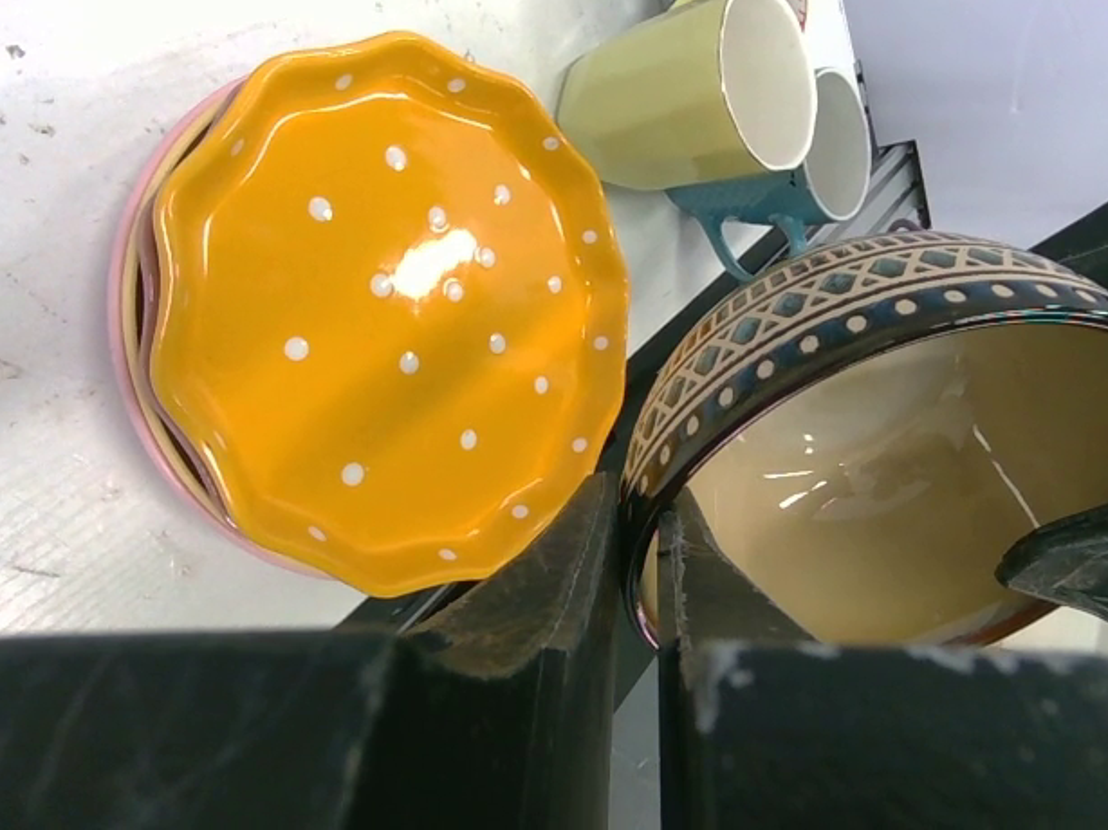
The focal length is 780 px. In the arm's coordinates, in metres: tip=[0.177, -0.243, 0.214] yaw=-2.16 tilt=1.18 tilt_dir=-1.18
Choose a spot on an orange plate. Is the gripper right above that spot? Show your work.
Orange plate: at (385, 361)
Spot straight below the gripper: (257, 453)
Error right in the picture ≈ 0.044 m
Error up in the picture ≈ 0.031 m
Picture right, in the arm's axes = (cos(yaw), sin(yaw)) = (cos(-2.16), sin(-2.16)) = (-0.556, -0.831)
Picture up, in the arm's axes = (-sin(yaw), cos(yaw)) = (0.831, -0.556)
Move = error right × picture right + error up × picture up = 0.044 × (-0.556, -0.831) + 0.031 × (0.831, -0.556) = (0.001, -0.054) m
New position = tip + move = (0.177, -0.243) + (0.001, -0.054) = (0.178, -0.297) m
Distance to move = √(0.001² + (-0.054)²) = 0.054 m
Lined up (within 0.02 m)? 0.054 ≥ 0.02, so no
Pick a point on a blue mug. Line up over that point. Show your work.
Blue mug: at (805, 197)
Spot straight below the gripper: (257, 453)
Error right in the picture ≈ 0.251 m
Error up in the picture ≈ 0.123 m
Picture right, in the arm's axes = (cos(yaw), sin(yaw)) = (cos(-2.16), sin(-2.16)) = (-0.556, -0.831)
Picture up, in the arm's axes = (-sin(yaw), cos(yaw)) = (0.831, -0.556)
Move = error right × picture right + error up × picture up = 0.251 × (-0.556, -0.831) + 0.123 × (0.831, -0.556) = (-0.037, -0.277) m
New position = tip + move = (0.177, -0.243) + (-0.037, -0.277) = (0.140, -0.520) m
Distance to move = √((-0.037)² + (-0.277)²) = 0.279 m
Lined up before moving (within 0.02 m)? 0.279 ≥ 0.02, so no
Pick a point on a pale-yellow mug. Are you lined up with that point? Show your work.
Pale-yellow mug: at (688, 103)
Spot straight below the gripper: (257, 453)
Error right in the picture ≈ 0.157 m
Error up in the picture ≈ 0.146 m
Picture right, in the arm's axes = (cos(yaw), sin(yaw)) = (cos(-2.16), sin(-2.16)) = (-0.556, -0.831)
Picture up, in the arm's axes = (-sin(yaw), cos(yaw)) = (0.831, -0.556)
Move = error right × picture right + error up × picture up = 0.157 × (-0.556, -0.831) + 0.146 × (0.831, -0.556) = (0.034, -0.212) m
New position = tip + move = (0.177, -0.243) + (0.034, -0.212) = (0.211, -0.455) m
Distance to move = √(0.034² + (-0.212)²) = 0.215 m
Lined up (within 0.02 m)? 0.215 ≥ 0.02, so no
